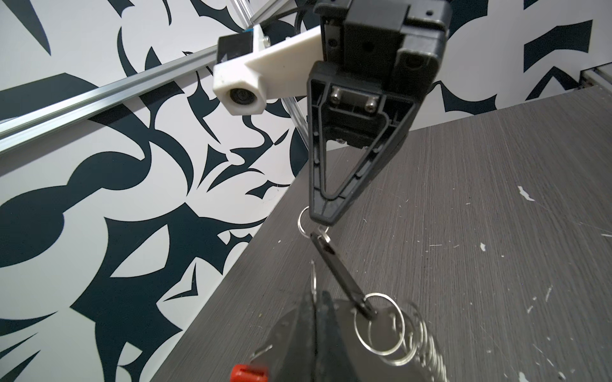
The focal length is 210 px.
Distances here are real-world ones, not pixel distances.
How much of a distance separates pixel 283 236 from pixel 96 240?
13.61 inches

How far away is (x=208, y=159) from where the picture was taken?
555 millimetres

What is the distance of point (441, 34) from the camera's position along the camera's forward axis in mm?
96

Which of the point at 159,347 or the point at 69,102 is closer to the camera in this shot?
the point at 69,102

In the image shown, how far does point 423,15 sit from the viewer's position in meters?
0.097

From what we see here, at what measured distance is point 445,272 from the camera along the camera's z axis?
11.43 inches

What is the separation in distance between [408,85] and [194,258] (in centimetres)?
55.2

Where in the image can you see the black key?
(337, 271)

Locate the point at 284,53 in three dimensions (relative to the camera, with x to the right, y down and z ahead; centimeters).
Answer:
(-1.9, -7.9, 14.0)

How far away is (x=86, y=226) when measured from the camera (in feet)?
1.219

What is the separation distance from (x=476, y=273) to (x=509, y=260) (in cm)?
4.1

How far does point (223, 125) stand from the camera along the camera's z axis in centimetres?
60.1

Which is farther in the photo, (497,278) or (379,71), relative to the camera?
(497,278)

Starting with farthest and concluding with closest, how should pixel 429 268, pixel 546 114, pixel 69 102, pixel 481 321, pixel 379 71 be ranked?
pixel 546 114
pixel 69 102
pixel 429 268
pixel 481 321
pixel 379 71

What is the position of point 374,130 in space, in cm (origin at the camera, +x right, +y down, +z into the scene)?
(3.7, -3.0, 13.2)

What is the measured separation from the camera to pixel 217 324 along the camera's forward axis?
0.410 meters

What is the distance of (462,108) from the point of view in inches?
23.44

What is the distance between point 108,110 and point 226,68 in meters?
0.428

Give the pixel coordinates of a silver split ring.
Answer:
(377, 294)
